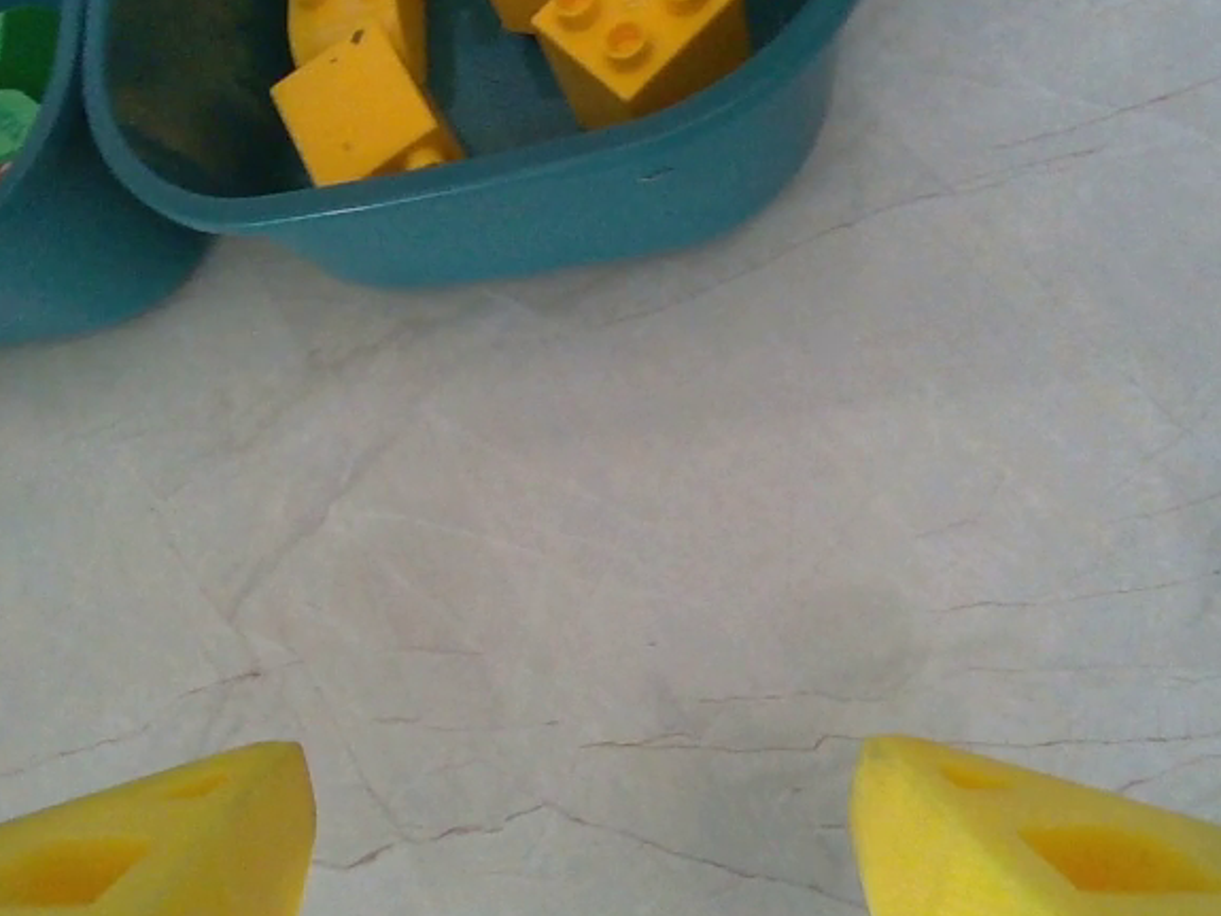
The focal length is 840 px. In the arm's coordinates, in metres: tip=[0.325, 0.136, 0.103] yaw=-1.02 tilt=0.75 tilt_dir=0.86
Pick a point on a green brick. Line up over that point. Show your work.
Green brick: at (7, 49)
Going straight down, the gripper lands at: (697, 731)
Error right in the image ≈ -0.187 m
Error up in the image ≈ 0.192 m
Image right, in the arm's axes = (cos(yaw), sin(yaw)) = (cos(-1.02), sin(-1.02)) = (0.523, -0.852)
Image up, in the arm's axes = (-sin(yaw), cos(yaw)) = (0.852, 0.523)
Move = error right * image right + error up * image up = -0.187 * (0.523, -0.852) + 0.192 * (0.852, 0.523) = (0.066, 0.260) m
Target = tip + move = (0.325, 0.136) + (0.066, 0.260) = (0.391, 0.396) m
Distance to move = sqrt(0.066^2 + 0.260^2) = 0.268 m
Lined up before moving (within 0.02 m)? 0.268 >= 0.02, so no
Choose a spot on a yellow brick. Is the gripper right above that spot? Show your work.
Yellow brick: at (359, 120)
Going straight down, the gripper lands at: (697, 731)
Error right in the image ≈ -0.065 m
Error up in the image ≈ 0.137 m
Image right, in the arm's axes = (cos(yaw), sin(yaw)) = (cos(-1.02), sin(-1.02)) = (0.523, -0.852)
Image up, in the arm's axes = (-sin(yaw), cos(yaw)) = (0.852, 0.523)
Move = error right * image right + error up * image up = -0.065 * (0.523, -0.852) + 0.137 * (0.852, 0.523) = (0.083, 0.127) m
Target = tip + move = (0.325, 0.136) + (0.083, 0.127) = (0.408, 0.263) m
Distance to move = sqrt(0.083^2 + 0.127^2) = 0.152 m
Lined up (within 0.02 m)? 0.152 >= 0.02, so no
